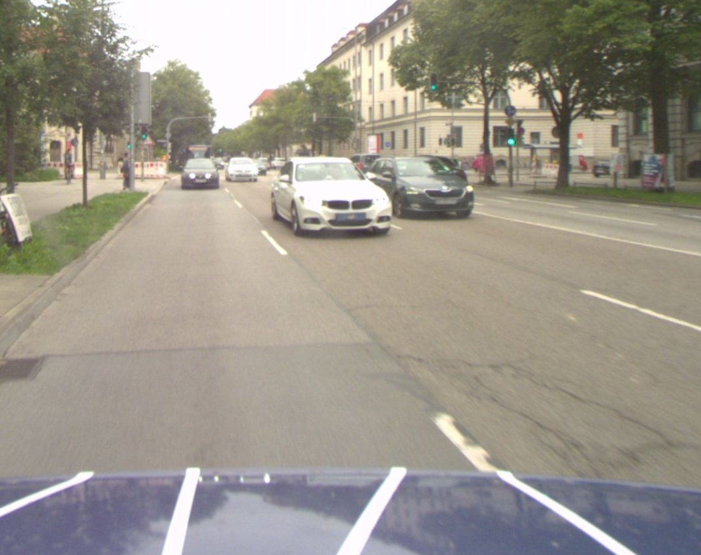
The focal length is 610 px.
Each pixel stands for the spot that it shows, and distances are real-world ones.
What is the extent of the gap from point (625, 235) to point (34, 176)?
27062mm

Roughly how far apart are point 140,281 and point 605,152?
69.8m

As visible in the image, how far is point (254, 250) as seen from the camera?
38.2 ft

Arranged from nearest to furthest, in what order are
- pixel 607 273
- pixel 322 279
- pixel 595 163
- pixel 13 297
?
1. pixel 13 297
2. pixel 322 279
3. pixel 607 273
4. pixel 595 163

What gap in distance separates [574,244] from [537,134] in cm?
6217

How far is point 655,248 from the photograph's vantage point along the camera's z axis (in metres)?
13.0

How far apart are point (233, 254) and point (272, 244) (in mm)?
1370

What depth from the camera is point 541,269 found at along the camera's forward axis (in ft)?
33.1

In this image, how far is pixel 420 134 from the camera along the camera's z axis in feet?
238

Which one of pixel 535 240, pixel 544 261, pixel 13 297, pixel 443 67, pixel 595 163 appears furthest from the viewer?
pixel 595 163

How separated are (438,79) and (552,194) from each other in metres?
8.12

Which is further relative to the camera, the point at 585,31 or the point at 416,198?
the point at 585,31

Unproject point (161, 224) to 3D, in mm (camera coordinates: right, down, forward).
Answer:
(-4680, -1204, 14408)

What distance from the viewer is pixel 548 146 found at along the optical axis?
72.0 m

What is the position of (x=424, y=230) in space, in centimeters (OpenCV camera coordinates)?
(151, -112, 1495)

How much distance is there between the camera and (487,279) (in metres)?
9.37

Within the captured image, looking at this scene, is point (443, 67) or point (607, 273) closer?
point (607, 273)

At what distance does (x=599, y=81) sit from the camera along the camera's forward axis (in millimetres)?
26555

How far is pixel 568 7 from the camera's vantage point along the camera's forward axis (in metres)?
21.3

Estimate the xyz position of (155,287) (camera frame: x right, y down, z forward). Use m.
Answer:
(-2.62, 0.17, 7.84)

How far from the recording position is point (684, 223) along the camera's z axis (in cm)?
1960

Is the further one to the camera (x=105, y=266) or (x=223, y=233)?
(x=223, y=233)

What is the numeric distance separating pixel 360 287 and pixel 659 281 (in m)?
3.88
